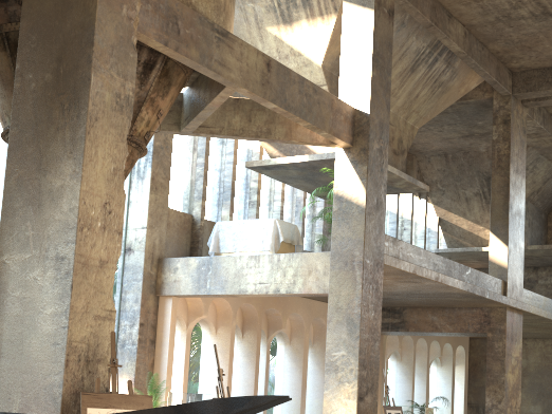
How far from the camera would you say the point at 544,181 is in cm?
2814

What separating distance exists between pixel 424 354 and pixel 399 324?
17.3ft

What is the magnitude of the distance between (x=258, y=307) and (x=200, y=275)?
311cm

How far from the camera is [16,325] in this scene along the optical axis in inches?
350

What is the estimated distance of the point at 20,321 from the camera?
8859 mm

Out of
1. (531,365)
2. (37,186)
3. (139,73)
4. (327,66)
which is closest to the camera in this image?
(37,186)

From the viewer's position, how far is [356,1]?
15.8 metres

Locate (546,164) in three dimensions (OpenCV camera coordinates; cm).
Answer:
(791, -124, 2737)

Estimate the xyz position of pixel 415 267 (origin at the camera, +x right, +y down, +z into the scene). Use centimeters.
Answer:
(246, 108, 1642)

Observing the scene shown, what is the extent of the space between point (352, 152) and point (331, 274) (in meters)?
2.02

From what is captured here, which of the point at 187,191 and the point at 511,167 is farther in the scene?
the point at 187,191

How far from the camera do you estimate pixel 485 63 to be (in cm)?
2047

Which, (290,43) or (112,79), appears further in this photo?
(290,43)

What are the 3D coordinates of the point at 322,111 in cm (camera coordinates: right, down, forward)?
(71, -147, 1448)

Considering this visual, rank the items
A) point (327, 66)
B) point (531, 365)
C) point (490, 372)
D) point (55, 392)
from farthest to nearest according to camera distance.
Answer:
point (531, 365) → point (490, 372) → point (327, 66) → point (55, 392)

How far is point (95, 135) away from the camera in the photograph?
29.4 feet

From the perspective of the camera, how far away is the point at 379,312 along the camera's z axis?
15114 mm

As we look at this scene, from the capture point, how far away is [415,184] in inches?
775

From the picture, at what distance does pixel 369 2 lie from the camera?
15.7 metres

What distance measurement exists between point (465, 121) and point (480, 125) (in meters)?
0.47

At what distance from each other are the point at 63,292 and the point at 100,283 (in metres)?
0.41

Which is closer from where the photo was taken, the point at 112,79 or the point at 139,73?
the point at 112,79

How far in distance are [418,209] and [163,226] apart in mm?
12147
